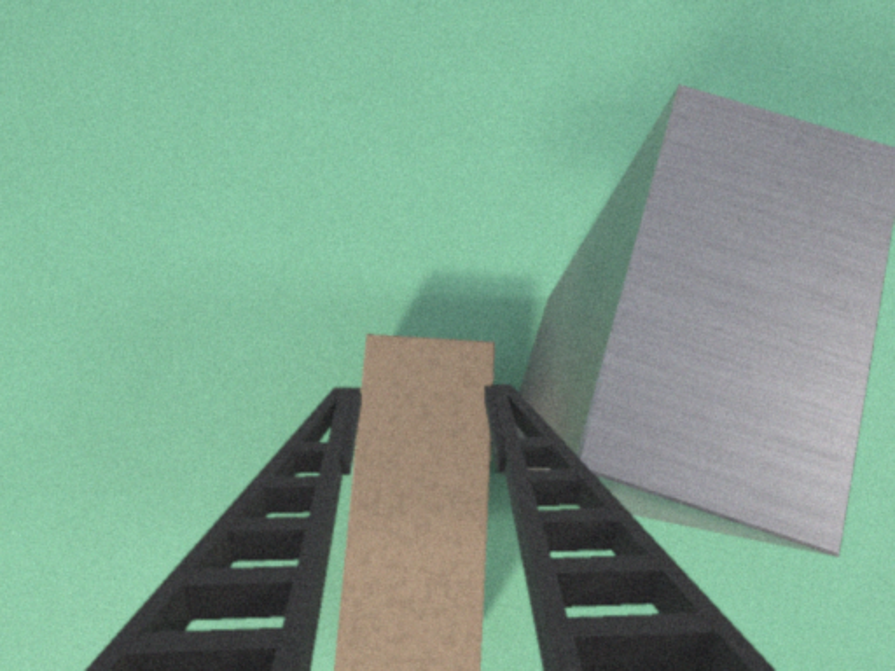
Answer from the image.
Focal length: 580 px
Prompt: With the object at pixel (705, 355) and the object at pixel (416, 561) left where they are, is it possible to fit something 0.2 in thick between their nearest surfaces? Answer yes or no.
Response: Yes.

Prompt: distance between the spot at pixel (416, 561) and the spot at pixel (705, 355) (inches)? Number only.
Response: 6.0

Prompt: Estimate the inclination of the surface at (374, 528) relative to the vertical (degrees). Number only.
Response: 90

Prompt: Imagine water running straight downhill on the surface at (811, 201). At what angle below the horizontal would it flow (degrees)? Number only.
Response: 0

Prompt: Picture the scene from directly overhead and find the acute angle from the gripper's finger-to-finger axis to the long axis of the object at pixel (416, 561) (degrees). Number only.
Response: 85

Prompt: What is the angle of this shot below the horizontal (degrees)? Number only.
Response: 76

